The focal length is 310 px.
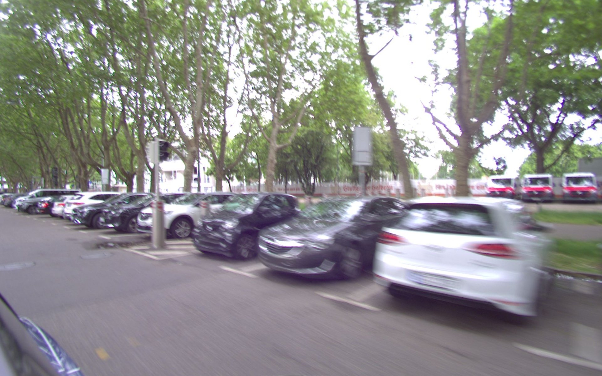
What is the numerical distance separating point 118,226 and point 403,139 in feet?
34.5

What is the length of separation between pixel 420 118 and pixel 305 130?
660 inches

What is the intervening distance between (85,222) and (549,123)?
1746 inches

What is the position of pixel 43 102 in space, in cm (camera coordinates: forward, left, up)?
(3088, 2500, 810)

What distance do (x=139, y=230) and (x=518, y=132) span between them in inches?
1678

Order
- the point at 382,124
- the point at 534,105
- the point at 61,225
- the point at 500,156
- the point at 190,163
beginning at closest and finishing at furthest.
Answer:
the point at 61,225
the point at 190,163
the point at 534,105
the point at 500,156
the point at 382,124

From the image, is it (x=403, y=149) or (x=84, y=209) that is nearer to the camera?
(x=403, y=149)

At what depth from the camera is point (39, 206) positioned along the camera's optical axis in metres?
20.4

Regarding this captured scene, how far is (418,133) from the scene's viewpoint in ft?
144

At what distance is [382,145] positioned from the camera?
40084mm

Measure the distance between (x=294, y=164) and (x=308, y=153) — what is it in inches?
113

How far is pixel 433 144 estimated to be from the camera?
47.2m

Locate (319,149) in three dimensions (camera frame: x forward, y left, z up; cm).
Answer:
(4787, -357, 557)

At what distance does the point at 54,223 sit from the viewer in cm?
1253

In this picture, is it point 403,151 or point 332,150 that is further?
point 332,150

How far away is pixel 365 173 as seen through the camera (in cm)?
4350

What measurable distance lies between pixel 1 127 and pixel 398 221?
4280 centimetres

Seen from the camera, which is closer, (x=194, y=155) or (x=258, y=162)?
(x=194, y=155)

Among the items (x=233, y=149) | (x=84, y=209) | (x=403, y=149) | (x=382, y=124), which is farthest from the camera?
(x=233, y=149)

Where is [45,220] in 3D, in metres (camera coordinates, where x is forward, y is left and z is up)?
(13.99, 11.21, -1.45)

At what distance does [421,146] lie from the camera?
4739 cm

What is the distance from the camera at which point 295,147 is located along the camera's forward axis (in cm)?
4820

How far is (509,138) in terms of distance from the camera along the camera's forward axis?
38.0 metres
